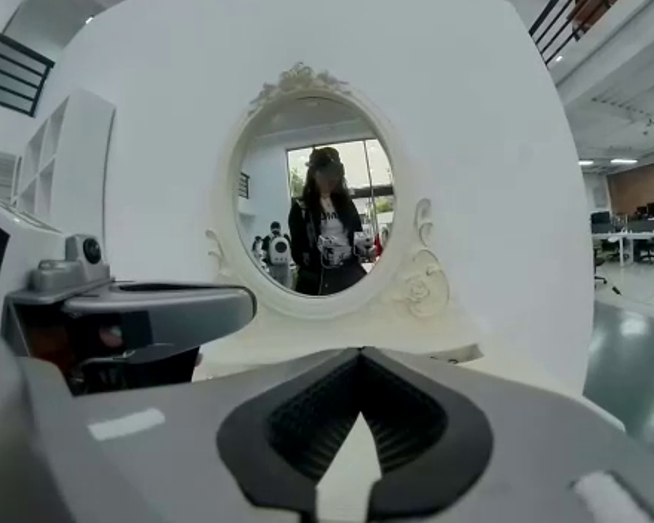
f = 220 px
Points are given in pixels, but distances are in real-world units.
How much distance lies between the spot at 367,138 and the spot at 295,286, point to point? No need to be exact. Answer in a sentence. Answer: The estimated distance from the spot at 295,286 to the spot at 367,138 is 443 mm.
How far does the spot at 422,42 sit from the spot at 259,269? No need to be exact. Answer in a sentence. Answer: Taking depth into account, the spot at 259,269 and the spot at 422,42 are 845 mm apart.
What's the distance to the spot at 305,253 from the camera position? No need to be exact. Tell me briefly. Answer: The spot at 305,253 sits 607 mm from the camera.
